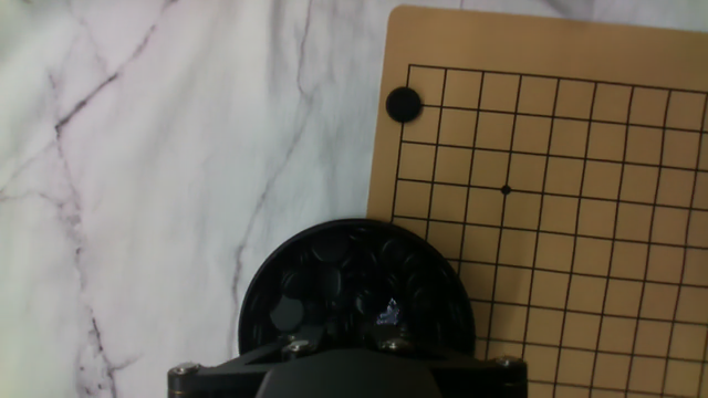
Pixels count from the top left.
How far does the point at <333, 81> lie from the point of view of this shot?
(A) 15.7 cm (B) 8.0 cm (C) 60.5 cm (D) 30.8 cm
D
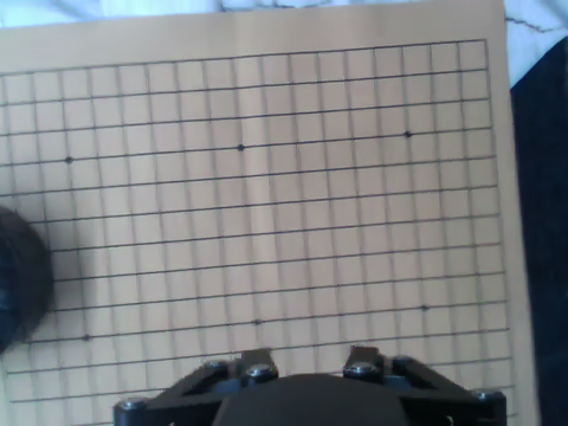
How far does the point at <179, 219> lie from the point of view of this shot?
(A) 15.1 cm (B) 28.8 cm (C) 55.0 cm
B
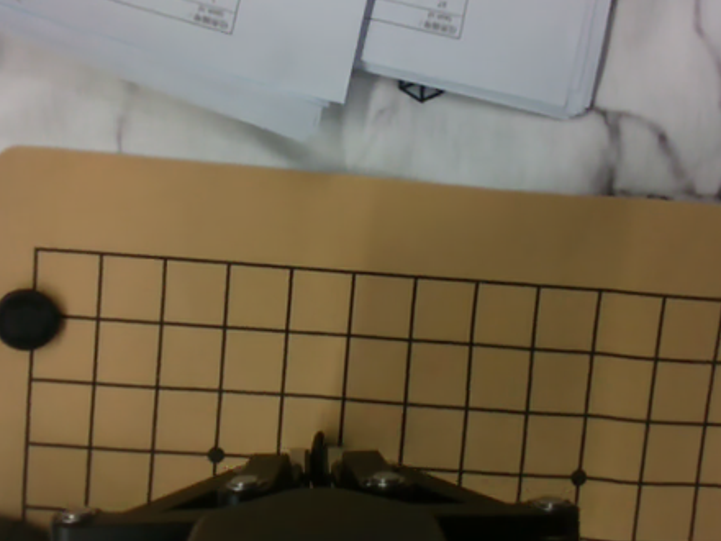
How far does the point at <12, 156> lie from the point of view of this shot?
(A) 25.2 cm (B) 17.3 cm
A
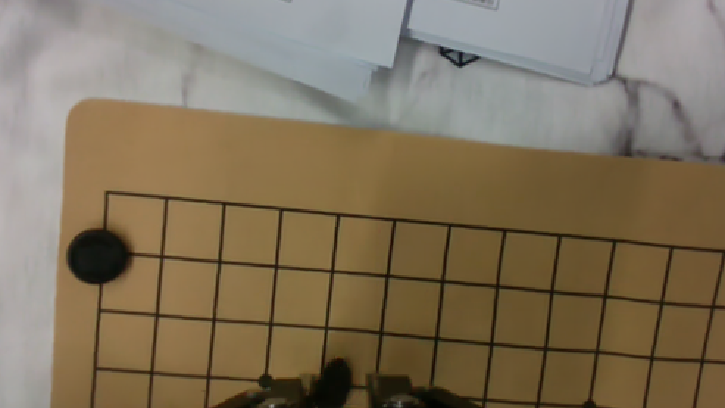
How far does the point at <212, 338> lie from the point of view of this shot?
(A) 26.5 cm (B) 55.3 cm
A
